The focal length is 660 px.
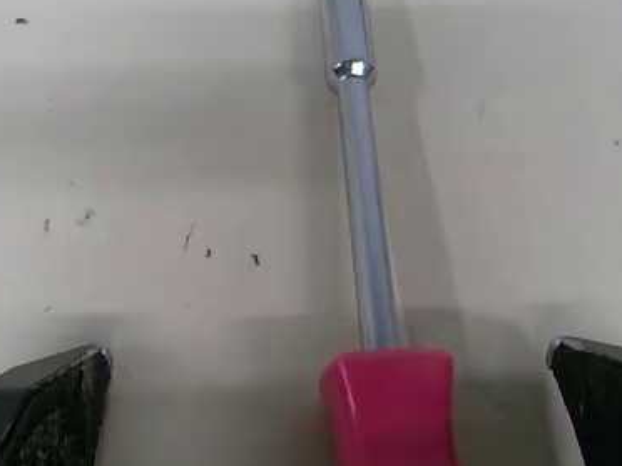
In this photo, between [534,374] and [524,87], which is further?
[524,87]

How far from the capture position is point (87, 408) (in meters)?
0.08

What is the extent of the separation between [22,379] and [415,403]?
0.05 meters

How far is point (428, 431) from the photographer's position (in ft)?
0.28

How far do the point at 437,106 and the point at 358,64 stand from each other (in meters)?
0.02

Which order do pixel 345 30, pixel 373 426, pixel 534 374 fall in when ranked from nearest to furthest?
pixel 373 426 → pixel 534 374 → pixel 345 30

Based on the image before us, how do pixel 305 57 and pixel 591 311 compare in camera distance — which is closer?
pixel 591 311

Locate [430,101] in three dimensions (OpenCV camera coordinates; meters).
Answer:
(0.023, -0.025, 0.129)

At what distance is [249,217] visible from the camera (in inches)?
4.55

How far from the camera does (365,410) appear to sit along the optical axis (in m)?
0.09

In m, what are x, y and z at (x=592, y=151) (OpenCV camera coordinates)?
(0.052, -0.015, 0.127)

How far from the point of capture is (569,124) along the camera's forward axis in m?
0.13

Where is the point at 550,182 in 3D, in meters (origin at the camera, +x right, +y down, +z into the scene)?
(0.043, -0.009, 0.123)

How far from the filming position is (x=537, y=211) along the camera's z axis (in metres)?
0.12

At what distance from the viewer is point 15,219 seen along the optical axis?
0.11m

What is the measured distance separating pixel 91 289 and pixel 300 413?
40 mm

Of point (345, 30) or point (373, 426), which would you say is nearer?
point (373, 426)

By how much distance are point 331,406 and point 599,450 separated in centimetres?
3.6

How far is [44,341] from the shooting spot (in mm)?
103

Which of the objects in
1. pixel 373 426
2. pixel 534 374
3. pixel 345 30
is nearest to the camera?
pixel 373 426

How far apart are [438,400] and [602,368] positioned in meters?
0.02

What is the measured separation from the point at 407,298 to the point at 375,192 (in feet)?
0.06

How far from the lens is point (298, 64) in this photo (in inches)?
5.19
